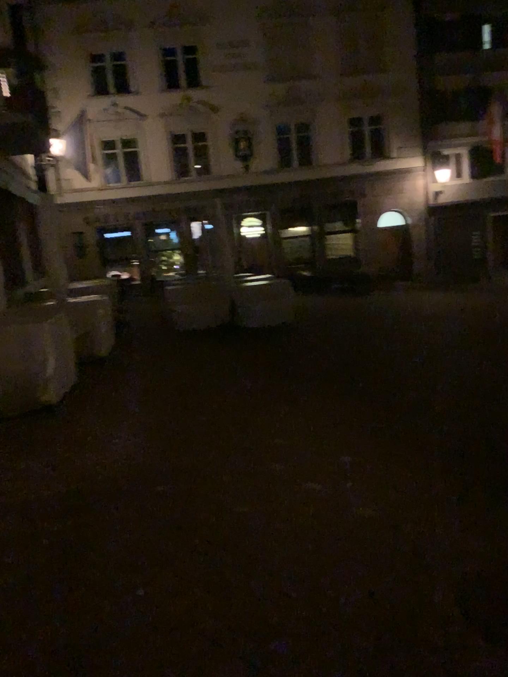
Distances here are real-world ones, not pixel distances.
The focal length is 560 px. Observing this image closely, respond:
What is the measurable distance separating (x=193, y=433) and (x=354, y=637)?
2.69m

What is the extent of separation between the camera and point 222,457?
13.9ft

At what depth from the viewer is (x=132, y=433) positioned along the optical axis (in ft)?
15.7

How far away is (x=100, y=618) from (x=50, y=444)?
2353mm

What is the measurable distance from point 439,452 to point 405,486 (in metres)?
0.68

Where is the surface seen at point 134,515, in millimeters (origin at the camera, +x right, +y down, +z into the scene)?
(-697, 1092, 3326)

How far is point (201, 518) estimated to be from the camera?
3.28 meters

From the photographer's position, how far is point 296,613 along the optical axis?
7.96ft

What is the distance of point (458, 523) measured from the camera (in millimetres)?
3184

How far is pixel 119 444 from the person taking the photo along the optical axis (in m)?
4.53

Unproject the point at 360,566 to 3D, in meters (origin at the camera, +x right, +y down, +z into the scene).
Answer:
(0.53, 1.16, 2.77)

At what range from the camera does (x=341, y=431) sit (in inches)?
187

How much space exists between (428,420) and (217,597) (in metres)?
2.89

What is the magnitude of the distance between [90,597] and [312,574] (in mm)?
1041

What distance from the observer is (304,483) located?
3740 mm

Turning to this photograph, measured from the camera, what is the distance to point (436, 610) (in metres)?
2.42

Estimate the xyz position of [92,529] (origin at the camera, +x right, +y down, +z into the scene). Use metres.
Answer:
(-0.91, 1.12, 3.19)
